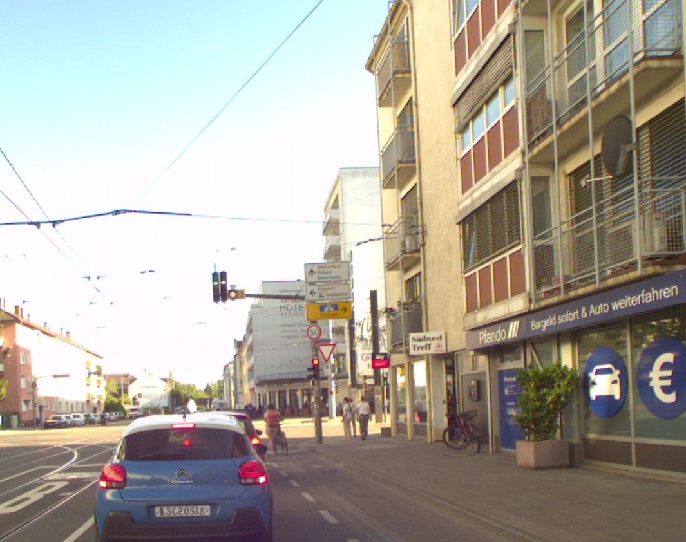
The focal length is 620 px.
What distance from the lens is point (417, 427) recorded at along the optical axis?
815 inches

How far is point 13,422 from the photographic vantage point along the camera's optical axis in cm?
6006

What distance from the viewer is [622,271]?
32.6 ft

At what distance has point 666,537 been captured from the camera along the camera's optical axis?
6.13m

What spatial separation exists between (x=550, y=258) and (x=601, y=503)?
200 inches

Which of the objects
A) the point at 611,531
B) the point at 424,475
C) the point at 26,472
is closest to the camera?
the point at 611,531

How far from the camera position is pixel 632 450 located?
10.5 meters

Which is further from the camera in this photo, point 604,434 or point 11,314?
point 11,314

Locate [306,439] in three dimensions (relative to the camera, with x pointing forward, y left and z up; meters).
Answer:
(25.54, 1.57, -6.97)

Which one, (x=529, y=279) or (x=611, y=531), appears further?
(x=529, y=279)

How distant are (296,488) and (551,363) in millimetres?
5182

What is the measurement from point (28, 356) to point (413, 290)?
6184 cm

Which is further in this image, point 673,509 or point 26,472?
point 26,472

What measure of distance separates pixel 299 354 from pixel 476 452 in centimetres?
5961

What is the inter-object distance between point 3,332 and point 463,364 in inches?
2462

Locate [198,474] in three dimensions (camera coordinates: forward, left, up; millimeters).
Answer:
(5312, 1317, -1802)

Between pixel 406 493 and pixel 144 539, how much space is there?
5918 millimetres

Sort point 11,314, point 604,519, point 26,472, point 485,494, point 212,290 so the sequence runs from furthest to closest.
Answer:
point 11,314 → point 212,290 → point 26,472 → point 485,494 → point 604,519

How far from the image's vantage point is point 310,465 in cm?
1577

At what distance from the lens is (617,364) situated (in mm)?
11045

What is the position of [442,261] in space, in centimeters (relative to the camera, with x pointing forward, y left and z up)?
(1874, -263, 13)

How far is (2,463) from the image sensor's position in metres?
16.7

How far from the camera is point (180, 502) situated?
17.1 ft
